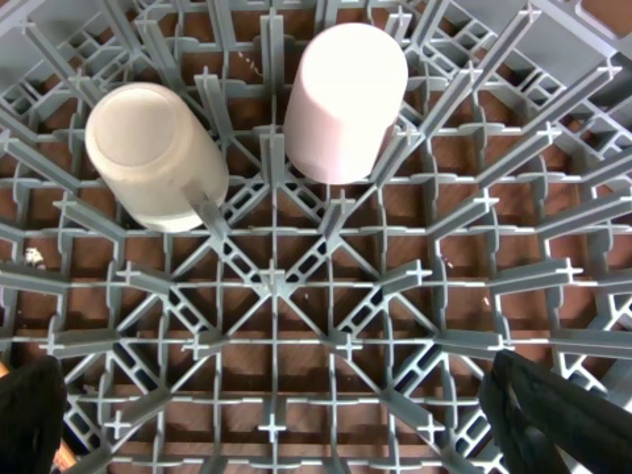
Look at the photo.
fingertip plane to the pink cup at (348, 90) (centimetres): 16.5
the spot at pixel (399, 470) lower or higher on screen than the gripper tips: lower
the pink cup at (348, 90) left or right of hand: right
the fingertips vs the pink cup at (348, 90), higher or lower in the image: lower
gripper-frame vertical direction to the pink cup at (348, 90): up
